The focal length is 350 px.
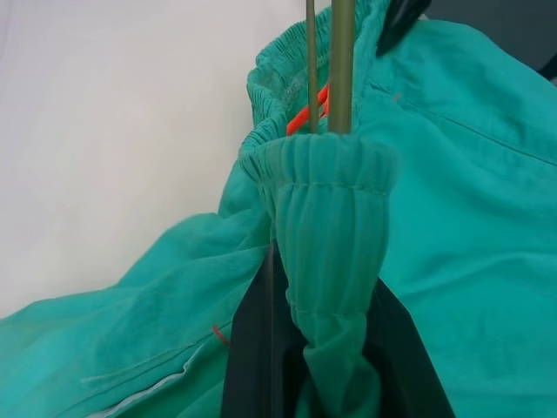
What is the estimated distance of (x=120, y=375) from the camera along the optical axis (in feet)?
0.370

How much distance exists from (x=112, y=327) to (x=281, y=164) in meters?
0.096

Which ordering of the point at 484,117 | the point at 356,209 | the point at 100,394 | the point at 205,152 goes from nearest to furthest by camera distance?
the point at 356,209
the point at 100,394
the point at 484,117
the point at 205,152

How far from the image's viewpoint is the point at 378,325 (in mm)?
61

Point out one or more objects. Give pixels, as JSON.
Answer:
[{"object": "orange drawstring", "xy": [298, 121]}]

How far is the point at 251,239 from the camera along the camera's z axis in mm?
119

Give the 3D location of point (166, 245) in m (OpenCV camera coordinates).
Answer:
(-0.048, 0.015, 0.149)

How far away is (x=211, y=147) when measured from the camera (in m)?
0.230

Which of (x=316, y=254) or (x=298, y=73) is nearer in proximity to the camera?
(x=316, y=254)

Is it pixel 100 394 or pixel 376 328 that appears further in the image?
pixel 100 394

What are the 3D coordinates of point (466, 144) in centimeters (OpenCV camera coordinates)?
(8.4, -2.9, 15.1)

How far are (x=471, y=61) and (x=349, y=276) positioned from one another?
157 mm

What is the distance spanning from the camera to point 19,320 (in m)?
0.167

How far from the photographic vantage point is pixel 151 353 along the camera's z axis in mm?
112

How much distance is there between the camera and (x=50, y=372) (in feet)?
0.414

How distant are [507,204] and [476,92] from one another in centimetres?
5.8

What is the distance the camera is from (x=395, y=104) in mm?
164

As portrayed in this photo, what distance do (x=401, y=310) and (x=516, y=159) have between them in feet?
0.388
